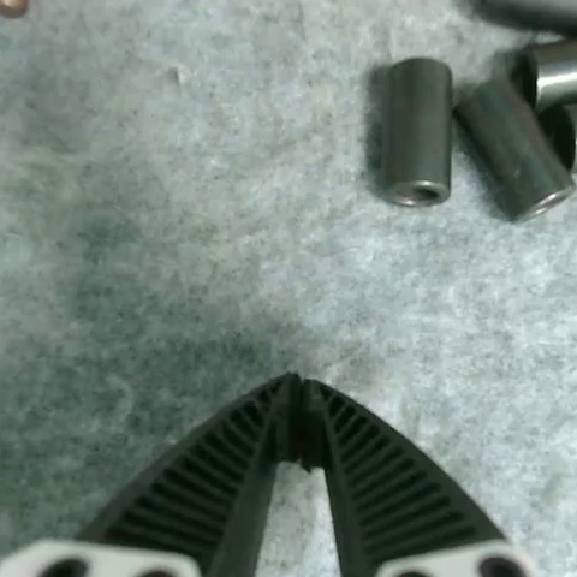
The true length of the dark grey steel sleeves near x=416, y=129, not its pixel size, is 3.6 cm.
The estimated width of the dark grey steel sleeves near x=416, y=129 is 1.8 cm.
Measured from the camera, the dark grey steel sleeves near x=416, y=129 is 13.3 cm away.
